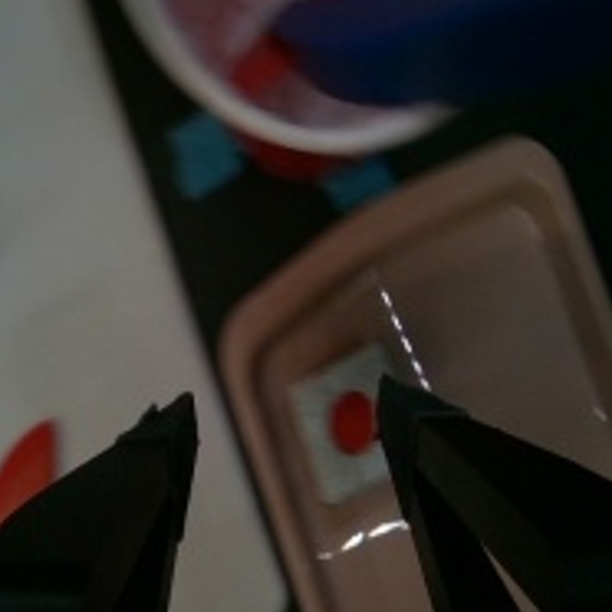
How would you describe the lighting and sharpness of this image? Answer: Dim and blurry
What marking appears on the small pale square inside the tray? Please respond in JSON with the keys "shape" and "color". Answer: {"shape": "oval", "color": "red"}
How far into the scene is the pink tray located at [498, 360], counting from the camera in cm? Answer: roughly 21.9 centimetres
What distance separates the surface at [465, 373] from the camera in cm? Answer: roughly 21.8 centimetres
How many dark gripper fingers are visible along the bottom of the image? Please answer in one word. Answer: Two
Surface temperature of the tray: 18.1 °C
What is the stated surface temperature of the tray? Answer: 18.1 °C
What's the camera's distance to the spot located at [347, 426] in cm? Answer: roughly 21.2 centimetres
